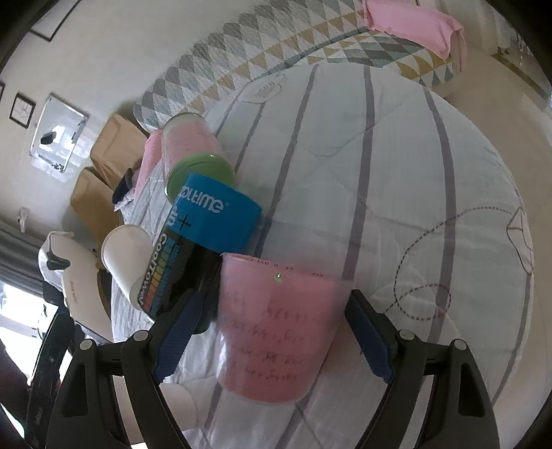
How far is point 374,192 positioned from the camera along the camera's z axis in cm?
12.6

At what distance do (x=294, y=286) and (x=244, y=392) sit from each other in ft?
0.187

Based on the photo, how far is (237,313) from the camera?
8.5cm

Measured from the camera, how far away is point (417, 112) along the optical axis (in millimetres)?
121

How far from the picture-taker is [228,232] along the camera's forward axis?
5.31 inches

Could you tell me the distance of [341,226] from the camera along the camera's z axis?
0.132m

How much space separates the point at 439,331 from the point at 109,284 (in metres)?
1.911

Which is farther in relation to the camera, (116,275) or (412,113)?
(116,275)

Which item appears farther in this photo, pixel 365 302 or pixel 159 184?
pixel 159 184

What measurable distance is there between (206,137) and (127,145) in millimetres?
1375

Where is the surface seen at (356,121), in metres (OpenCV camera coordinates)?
(0.070, -0.097, 0.150)

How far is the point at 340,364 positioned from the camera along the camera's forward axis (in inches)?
4.04

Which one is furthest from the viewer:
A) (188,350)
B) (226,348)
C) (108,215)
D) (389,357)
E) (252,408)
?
(108,215)

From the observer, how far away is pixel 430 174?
4.21 inches

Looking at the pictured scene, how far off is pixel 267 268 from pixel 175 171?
0.128 metres

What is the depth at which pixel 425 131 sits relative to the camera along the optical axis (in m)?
0.114

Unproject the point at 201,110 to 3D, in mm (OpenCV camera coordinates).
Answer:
(-392, -703, 994)
